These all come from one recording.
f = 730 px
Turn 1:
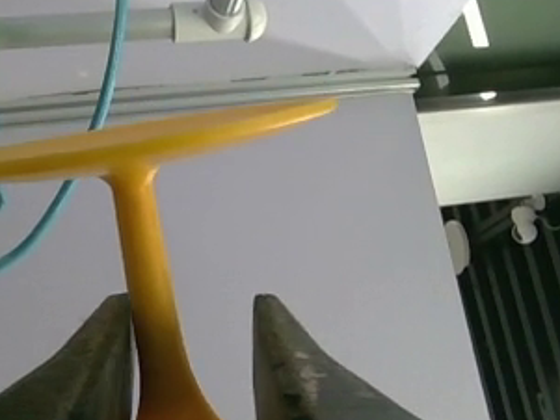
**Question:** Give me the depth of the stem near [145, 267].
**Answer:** around 0.13 metres

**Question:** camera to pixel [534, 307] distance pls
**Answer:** around 2.95 metres

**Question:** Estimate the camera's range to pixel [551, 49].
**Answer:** around 1.67 metres

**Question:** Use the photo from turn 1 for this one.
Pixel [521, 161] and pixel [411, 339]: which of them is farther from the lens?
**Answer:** pixel [521, 161]

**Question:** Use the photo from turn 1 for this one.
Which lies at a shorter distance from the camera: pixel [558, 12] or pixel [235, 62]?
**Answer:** pixel [235, 62]

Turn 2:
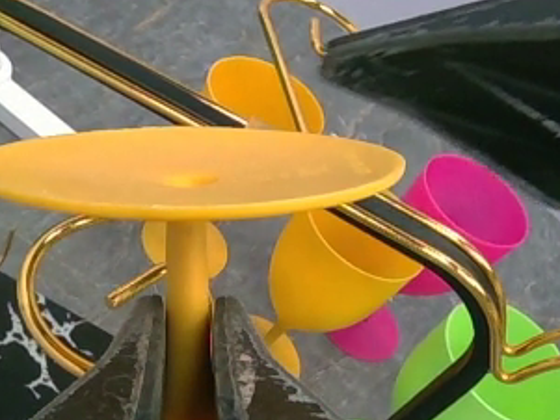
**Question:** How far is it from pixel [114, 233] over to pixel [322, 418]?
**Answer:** around 0.51 metres

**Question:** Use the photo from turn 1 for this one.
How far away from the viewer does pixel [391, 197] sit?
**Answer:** around 1.07 metres

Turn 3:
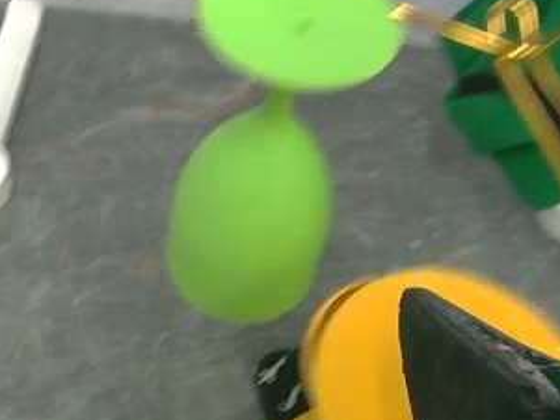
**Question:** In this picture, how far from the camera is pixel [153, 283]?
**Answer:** around 0.52 metres

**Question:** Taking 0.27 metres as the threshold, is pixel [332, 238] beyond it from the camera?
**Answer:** yes

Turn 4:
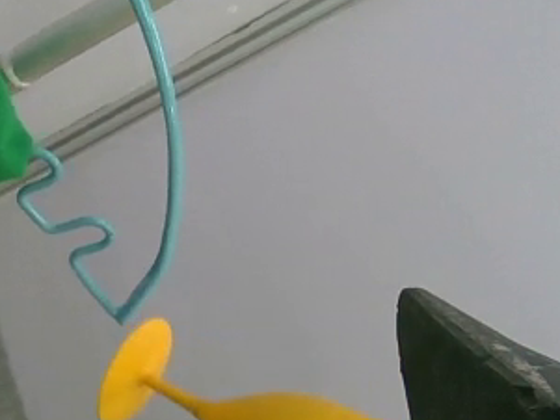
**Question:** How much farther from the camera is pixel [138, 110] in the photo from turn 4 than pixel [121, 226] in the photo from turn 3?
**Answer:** 0.38 metres

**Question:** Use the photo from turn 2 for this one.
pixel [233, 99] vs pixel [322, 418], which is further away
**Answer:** pixel [233, 99]

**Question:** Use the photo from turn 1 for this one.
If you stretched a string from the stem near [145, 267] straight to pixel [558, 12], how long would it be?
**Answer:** around 1.66 metres

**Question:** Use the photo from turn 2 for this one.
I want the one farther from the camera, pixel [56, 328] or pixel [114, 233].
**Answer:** pixel [114, 233]

